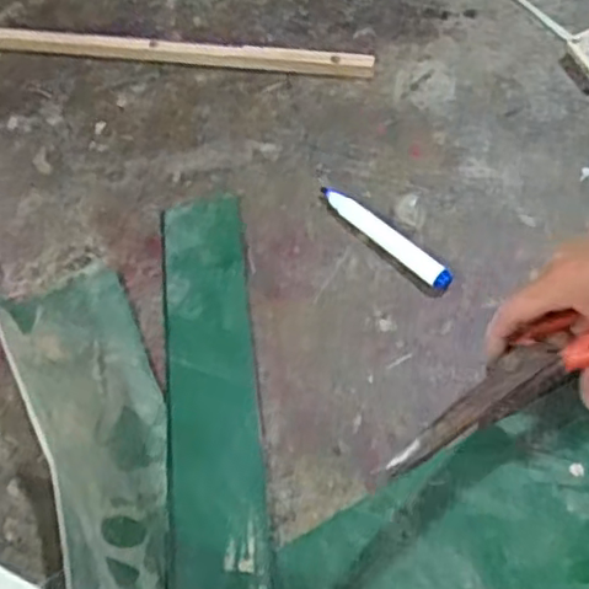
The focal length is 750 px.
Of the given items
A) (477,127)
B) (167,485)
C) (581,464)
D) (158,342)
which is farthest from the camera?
(477,127)

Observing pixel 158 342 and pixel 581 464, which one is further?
pixel 158 342

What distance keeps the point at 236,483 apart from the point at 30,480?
140 millimetres

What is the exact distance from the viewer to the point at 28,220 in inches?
25.64

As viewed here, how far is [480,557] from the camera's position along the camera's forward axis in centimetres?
46.7

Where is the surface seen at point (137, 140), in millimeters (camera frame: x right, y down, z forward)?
(-137, -137, 677)

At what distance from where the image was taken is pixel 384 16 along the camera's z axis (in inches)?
28.20

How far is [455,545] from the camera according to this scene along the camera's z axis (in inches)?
18.78

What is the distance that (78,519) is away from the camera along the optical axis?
509 millimetres

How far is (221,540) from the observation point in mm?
501

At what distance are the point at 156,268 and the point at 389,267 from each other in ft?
0.599

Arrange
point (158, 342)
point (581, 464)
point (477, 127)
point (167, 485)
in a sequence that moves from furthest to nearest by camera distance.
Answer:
point (477, 127)
point (158, 342)
point (167, 485)
point (581, 464)

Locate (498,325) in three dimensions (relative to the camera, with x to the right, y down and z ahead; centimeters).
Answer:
(12.9, 1.9, 46.8)

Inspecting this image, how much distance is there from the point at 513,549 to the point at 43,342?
14.14 inches

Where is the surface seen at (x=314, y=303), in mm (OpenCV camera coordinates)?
(16, 6, 579)

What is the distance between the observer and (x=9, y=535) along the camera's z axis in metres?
0.525

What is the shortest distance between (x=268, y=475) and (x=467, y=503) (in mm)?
133

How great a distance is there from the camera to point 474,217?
59.7cm

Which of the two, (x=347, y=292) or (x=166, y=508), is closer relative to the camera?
(x=166, y=508)

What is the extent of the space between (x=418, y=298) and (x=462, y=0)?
13.24 inches

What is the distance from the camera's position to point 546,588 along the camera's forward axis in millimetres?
439

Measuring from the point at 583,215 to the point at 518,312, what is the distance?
0.560 ft

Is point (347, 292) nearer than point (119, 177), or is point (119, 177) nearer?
point (347, 292)
